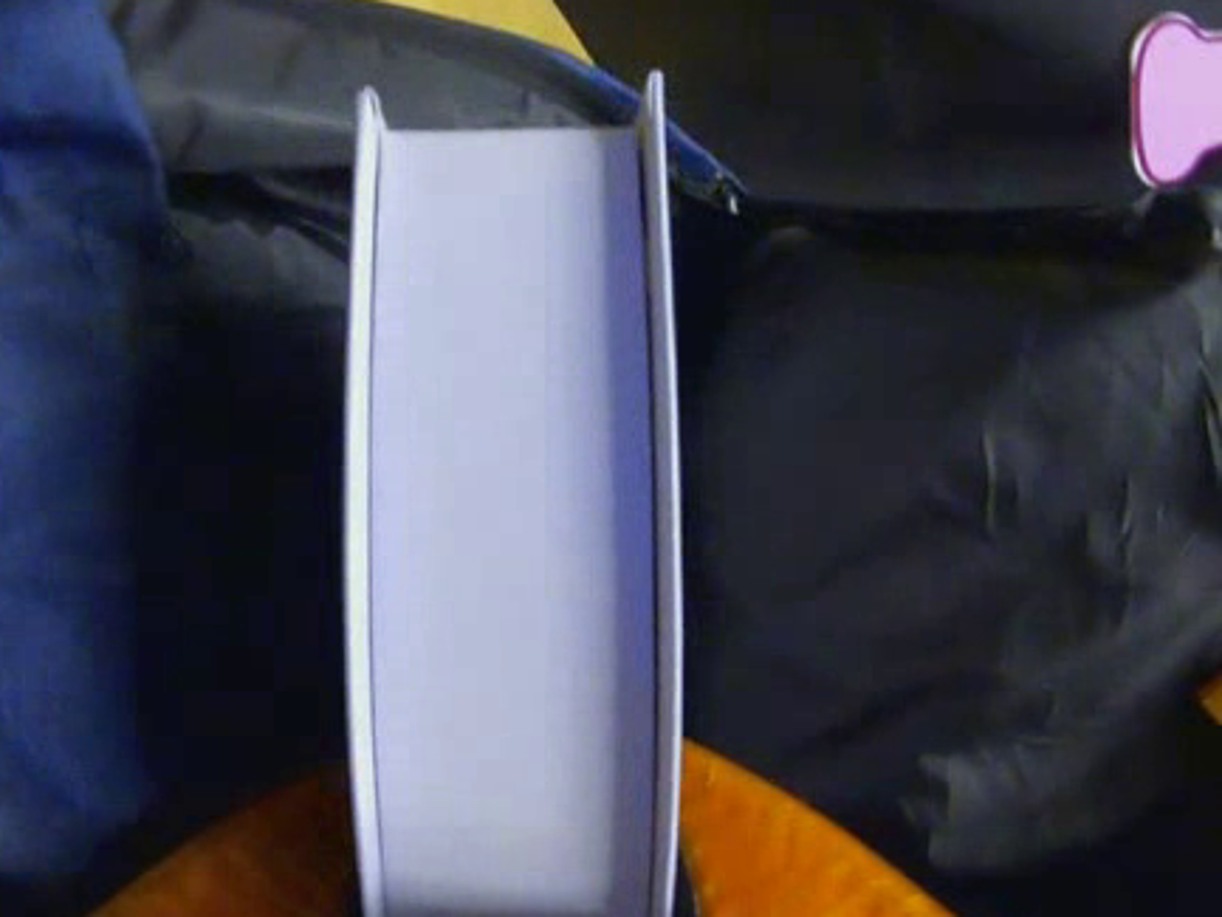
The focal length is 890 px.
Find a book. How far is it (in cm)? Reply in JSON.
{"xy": [515, 608], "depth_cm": 10.4}
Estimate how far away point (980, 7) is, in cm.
44.1
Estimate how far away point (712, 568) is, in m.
0.205
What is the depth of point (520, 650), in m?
0.103
